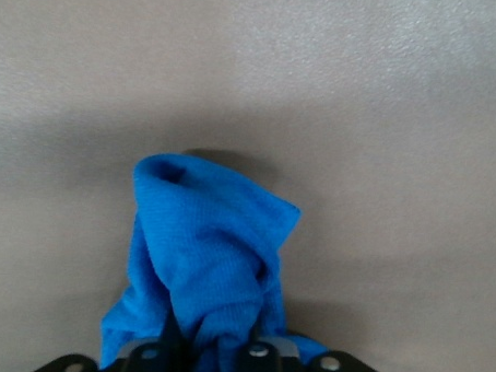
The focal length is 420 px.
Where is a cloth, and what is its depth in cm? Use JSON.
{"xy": [211, 231], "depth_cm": 12.8}
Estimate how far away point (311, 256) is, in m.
0.15
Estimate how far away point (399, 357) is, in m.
0.16
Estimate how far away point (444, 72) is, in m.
0.14
